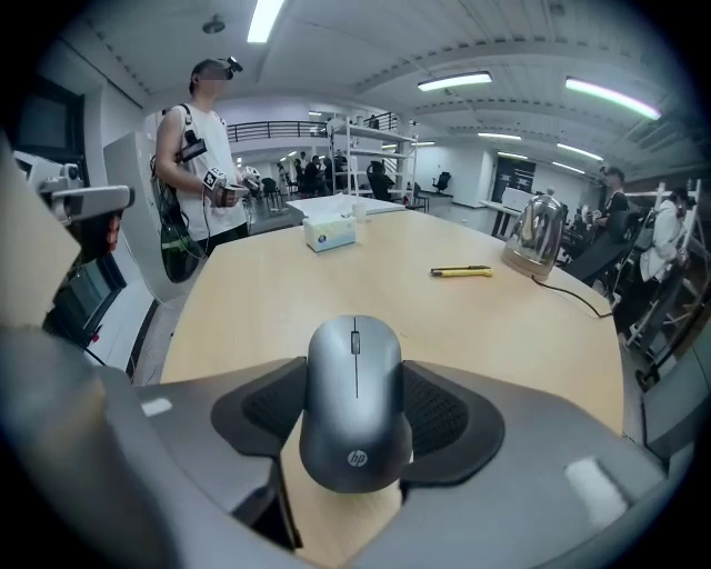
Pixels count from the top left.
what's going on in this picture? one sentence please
a gripper is holding a computer mouse over a wooden table with a tissue box, a kettle and a yellow-handled tool on it, in a big room with several people around.
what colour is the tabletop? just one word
beige
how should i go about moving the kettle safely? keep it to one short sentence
lift it by its handle, keep it upright and watch out for the cord.
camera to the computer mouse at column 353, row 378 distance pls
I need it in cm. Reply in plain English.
Seen from the camera, the computer mouse at column 353, row 378 lies at a depth of 8.5 cm.
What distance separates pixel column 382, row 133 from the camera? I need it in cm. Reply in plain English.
From the lens, pixel column 382, row 133 is about 269.3 cm away.
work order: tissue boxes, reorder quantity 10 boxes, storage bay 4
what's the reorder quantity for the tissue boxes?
10 boxes
